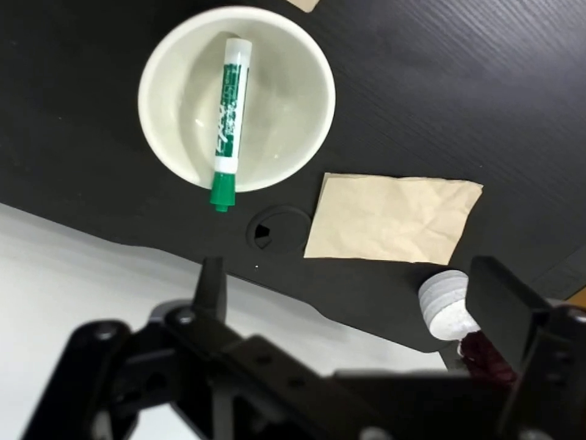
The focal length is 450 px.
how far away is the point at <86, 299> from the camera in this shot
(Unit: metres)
About 0.511 m.
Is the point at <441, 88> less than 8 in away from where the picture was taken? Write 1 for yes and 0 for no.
0
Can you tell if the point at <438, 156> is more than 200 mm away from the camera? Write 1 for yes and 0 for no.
1
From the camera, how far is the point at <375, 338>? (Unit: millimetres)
It's roughly 664 mm from the lens.
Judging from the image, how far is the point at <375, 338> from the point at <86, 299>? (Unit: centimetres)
Roughly 40.1 cm.
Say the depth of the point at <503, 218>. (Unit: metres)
Approximately 0.518 m.
